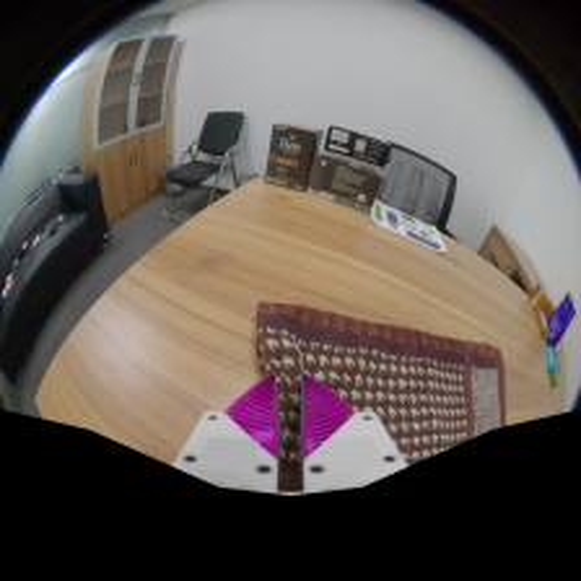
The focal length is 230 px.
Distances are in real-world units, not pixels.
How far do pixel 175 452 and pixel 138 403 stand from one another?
0.185 ft

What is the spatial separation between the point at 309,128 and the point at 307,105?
4.042 feet

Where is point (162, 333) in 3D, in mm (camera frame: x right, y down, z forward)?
(-133, 45, 204)

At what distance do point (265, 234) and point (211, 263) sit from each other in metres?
0.10

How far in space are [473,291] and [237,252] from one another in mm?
453

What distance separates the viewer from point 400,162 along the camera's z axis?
0.80 metres

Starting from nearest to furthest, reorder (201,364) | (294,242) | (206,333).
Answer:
1. (201,364)
2. (206,333)
3. (294,242)

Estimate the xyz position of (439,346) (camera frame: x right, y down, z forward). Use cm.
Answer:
(18.0, 6.8, 22.5)

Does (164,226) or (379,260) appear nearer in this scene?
(379,260)

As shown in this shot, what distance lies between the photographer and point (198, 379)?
18.2cm

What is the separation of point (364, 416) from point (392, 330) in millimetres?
159

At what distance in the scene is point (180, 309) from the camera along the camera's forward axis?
228 millimetres

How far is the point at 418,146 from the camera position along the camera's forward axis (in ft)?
3.65

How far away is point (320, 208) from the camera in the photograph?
0.43 m

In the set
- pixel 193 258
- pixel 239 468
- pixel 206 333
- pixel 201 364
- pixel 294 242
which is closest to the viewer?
pixel 239 468

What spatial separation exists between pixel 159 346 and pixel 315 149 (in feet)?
1.46

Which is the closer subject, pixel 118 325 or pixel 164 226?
pixel 118 325

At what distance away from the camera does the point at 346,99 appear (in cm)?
106.8

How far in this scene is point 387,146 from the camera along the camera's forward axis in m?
0.35

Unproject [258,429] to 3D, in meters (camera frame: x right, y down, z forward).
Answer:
(-0.015, 0.064, 0.089)

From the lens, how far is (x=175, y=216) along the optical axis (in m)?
1.62

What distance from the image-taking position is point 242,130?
1.44 meters
